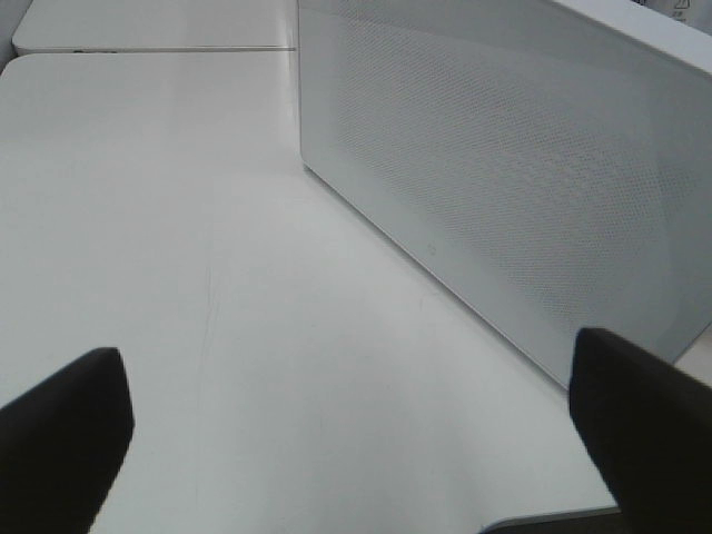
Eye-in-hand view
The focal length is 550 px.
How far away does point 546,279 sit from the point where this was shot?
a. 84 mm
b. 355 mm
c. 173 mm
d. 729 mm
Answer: b
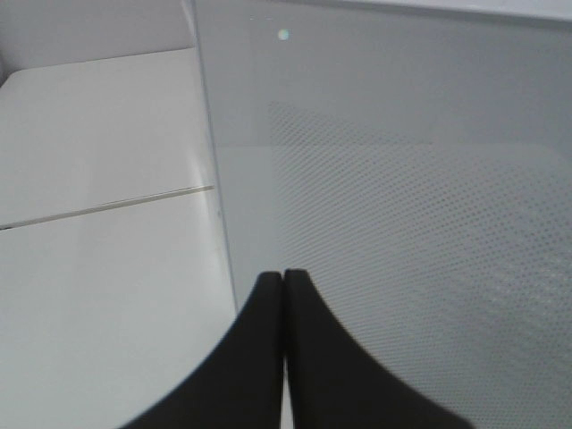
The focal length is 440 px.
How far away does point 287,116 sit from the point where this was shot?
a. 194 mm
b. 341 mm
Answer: a
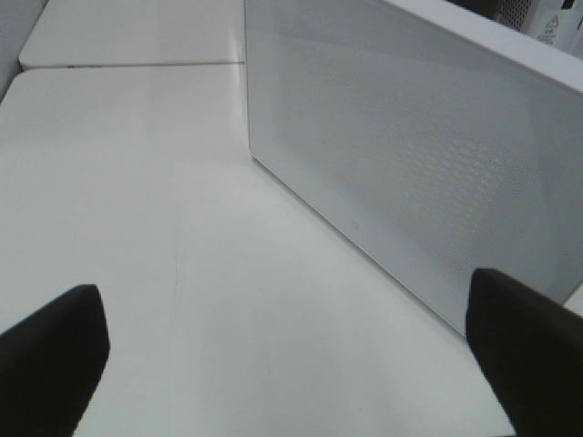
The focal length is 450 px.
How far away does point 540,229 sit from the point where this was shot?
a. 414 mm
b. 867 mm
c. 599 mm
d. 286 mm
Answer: d
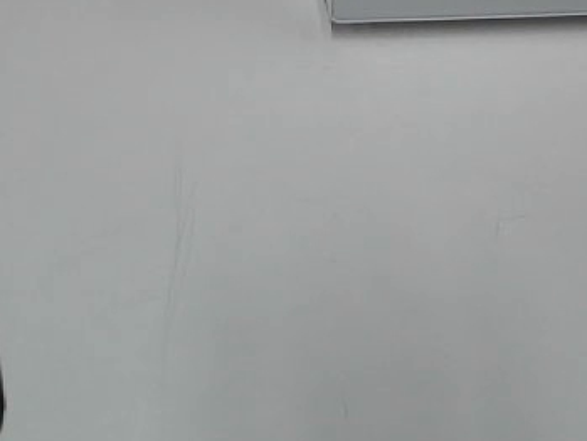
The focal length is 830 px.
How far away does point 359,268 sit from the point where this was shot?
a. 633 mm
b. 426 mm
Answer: b
